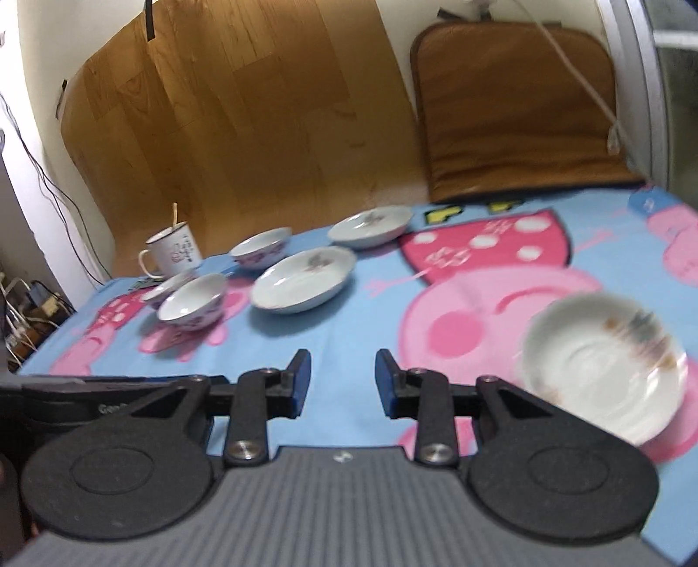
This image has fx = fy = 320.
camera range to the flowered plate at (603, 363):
15.2 cm
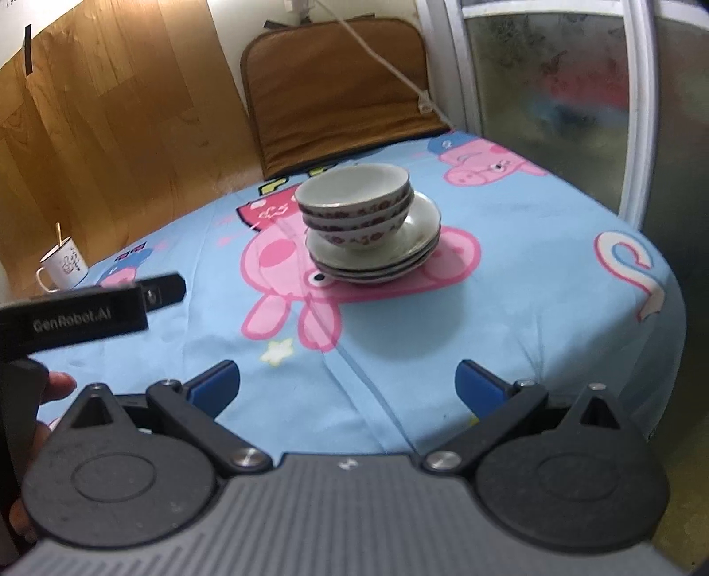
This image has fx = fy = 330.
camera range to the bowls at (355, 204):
22.4 cm
